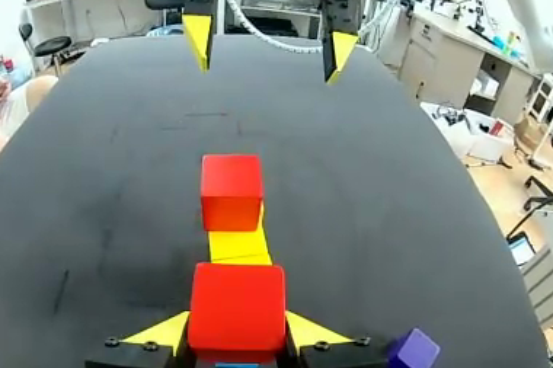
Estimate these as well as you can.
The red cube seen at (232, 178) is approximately 0.030 m in width.
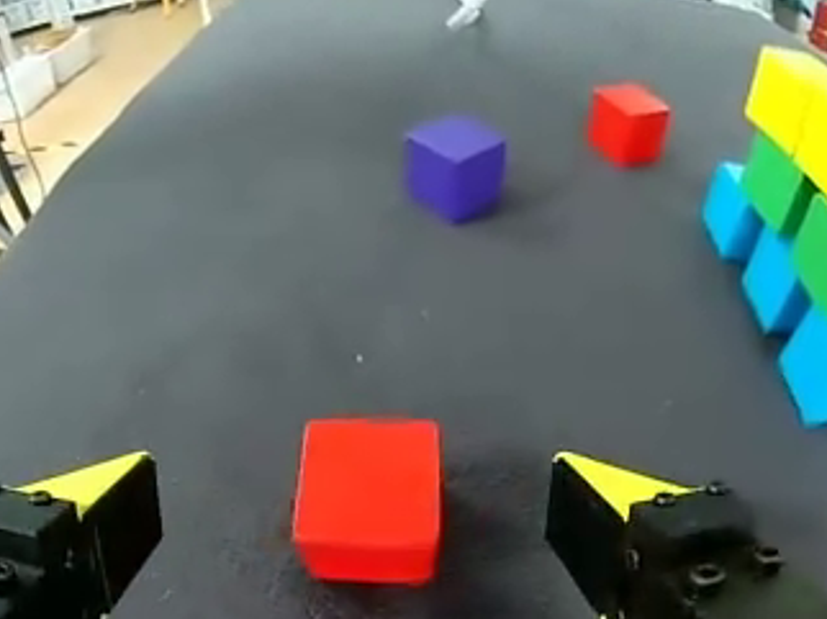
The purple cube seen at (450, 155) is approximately 0.039 m in width.
